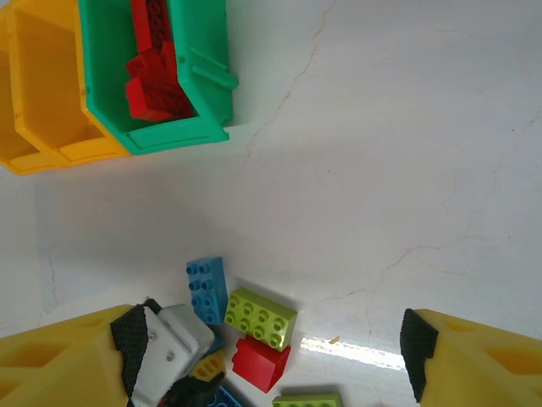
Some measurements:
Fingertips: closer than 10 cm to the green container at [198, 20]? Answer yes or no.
no
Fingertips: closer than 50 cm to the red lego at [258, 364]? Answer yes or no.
yes
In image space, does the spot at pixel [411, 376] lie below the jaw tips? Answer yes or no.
yes
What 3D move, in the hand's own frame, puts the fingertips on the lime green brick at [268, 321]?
left: 0.4 cm, down: 15.6 cm and forward: 15.0 cm
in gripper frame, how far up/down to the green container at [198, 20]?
up: 8.4 cm
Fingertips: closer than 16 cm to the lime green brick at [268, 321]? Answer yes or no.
no
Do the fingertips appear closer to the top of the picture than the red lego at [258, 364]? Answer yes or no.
yes
